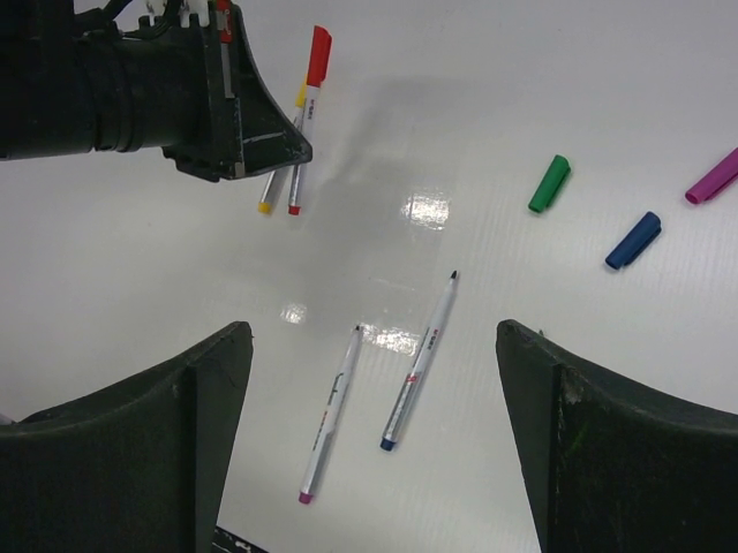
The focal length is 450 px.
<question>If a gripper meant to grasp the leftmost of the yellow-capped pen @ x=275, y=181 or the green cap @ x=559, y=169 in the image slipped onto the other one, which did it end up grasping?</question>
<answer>the green cap</answer>
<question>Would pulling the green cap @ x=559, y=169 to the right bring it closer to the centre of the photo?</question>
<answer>no</answer>
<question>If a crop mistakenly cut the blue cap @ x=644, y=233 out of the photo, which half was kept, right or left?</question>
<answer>left</answer>
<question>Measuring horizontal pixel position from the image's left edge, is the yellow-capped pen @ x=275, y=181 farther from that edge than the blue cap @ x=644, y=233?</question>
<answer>no</answer>
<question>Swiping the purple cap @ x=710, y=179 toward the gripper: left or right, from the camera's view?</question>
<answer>left</answer>
